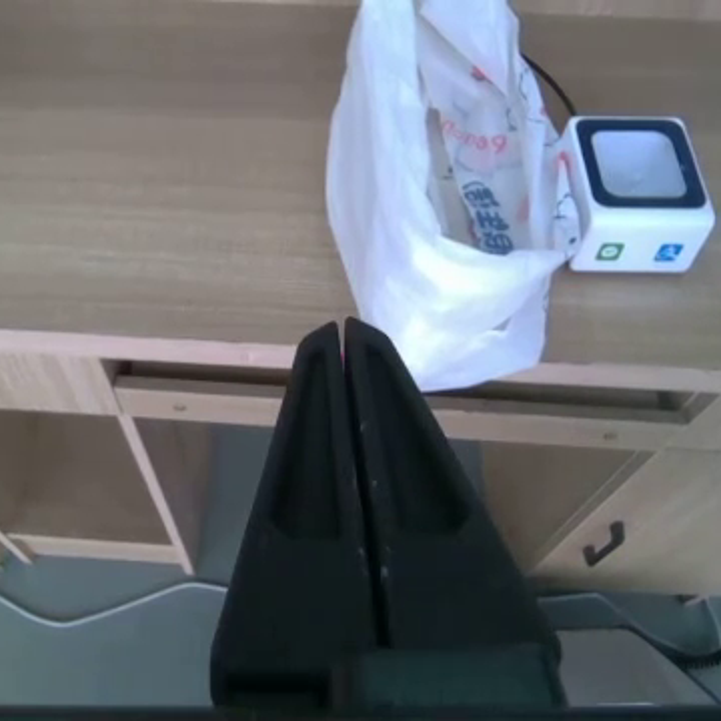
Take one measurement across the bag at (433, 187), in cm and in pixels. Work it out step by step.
Physical size ≈ 18.7 cm
Endpoints: (329, 215), (556, 156)
Size in the image = √((556 − 329)² + (215 − 156)²) = 235 px
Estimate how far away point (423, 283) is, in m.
0.379
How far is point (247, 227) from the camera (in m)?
0.545
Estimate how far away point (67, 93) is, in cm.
64.9
